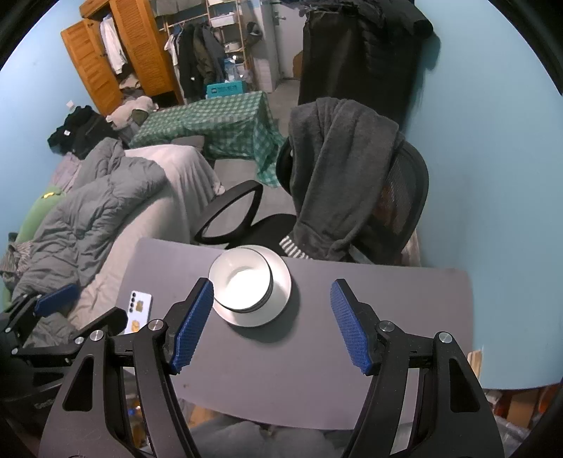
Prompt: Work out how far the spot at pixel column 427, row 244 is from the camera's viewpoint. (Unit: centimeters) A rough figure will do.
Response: 66 cm.

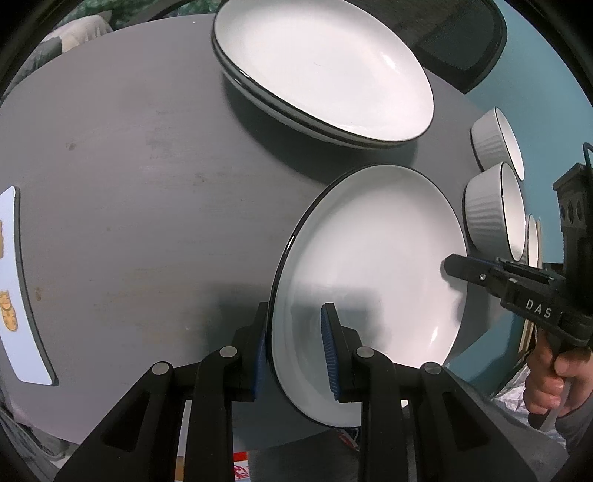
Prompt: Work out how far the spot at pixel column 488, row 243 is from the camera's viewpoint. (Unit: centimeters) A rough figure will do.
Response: 17 cm.

